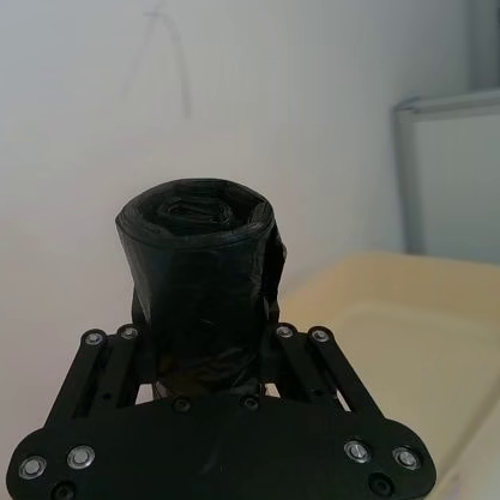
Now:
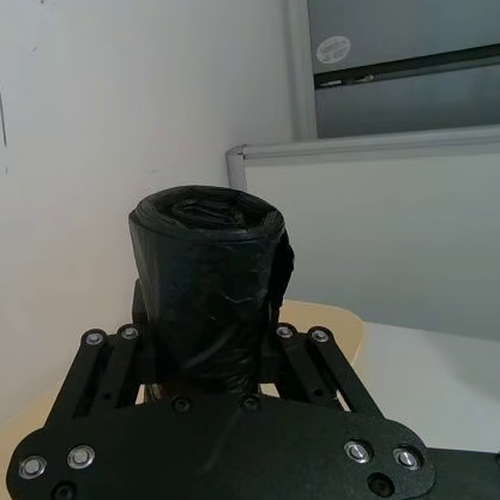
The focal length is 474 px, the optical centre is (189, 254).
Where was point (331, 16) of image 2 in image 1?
out of view
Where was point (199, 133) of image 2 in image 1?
[365, 90]
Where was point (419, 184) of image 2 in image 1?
out of view
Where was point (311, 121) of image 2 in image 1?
[494, 62]
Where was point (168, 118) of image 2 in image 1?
[334, 77]
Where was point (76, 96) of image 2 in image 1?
[247, 66]
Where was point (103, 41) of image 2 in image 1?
[273, 7]
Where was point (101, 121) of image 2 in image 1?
[270, 88]
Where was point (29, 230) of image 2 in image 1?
hidden
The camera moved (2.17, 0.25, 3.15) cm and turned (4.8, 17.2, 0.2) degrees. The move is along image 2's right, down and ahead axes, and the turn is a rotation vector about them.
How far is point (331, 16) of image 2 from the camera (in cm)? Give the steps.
Same point in image 1: out of view, so can't triangulate
Depth ~ 92.3 cm
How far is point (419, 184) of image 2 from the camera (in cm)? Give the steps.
Same point in image 1: out of view, so can't triangulate
Depth ~ 65.1 cm
